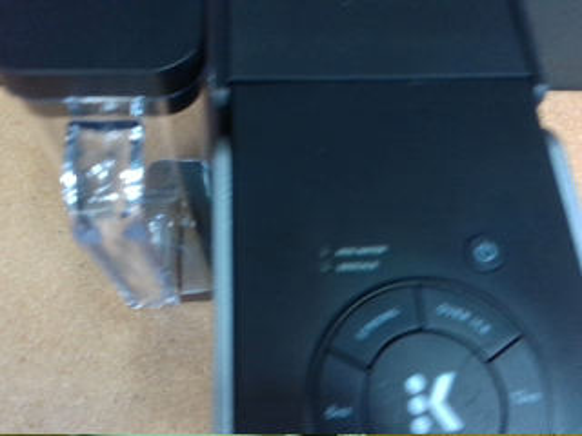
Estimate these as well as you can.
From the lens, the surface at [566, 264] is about 173 millimeters away.
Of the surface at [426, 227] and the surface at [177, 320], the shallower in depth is the surface at [426, 227].
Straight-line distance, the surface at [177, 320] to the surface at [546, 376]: 348 millimeters.
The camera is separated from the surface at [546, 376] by 159 millimeters.
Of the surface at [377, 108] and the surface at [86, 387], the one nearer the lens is the surface at [377, 108].
